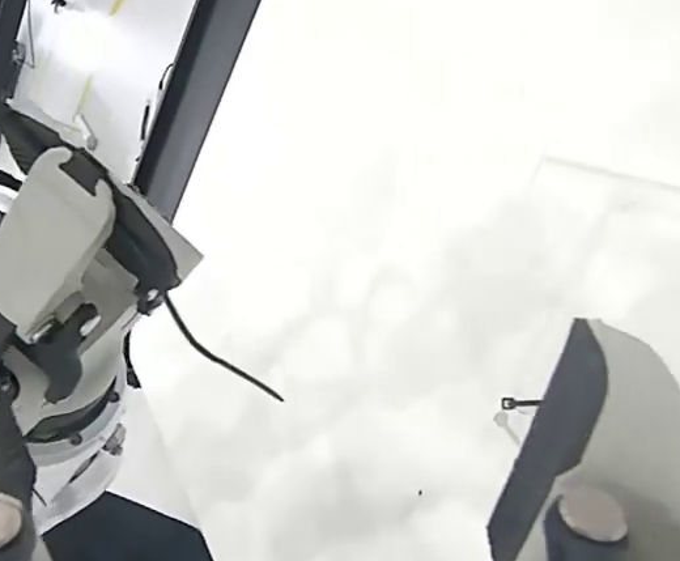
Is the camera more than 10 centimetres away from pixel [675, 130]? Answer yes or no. Yes.
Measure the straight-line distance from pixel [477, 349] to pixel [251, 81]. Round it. Around 32 centimetres.
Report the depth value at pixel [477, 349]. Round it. Around 28 centimetres.
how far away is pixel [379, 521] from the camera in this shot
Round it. Around 29 centimetres.
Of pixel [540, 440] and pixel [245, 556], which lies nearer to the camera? Pixel [540, 440].
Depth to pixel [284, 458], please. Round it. Around 36 centimetres.
